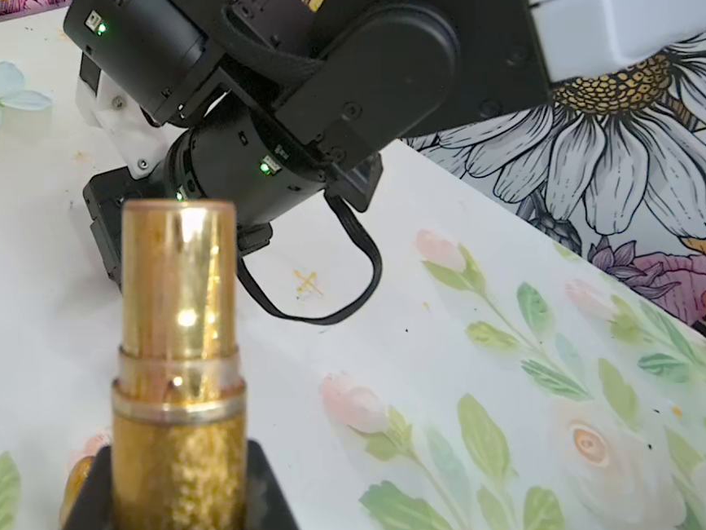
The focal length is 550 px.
Relative to the camera, the spot at x=29, y=298 sits at a depth of 324 millimeters.
Relative to the camera, the spot at x=385, y=447 sits at a depth of 382 millimeters.
Relative to the camera, the spot at x=225, y=147 sits at a depth of 226 millimeters.
Relative to the camera, the spot at x=504, y=31 sits at a depth of 179 millimeters.
Relative to the camera, the spot at x=30, y=390 sits at a depth of 293 millimeters.
Relative to the camera, the spot at x=314, y=61 sits at a depth of 185 millimeters.
distance from the spot at x=29, y=298 to the spot at x=504, y=31 is roughly 305 millimeters
From where the picture was taken, the spot at x=52, y=427 is about 288 millimeters away.
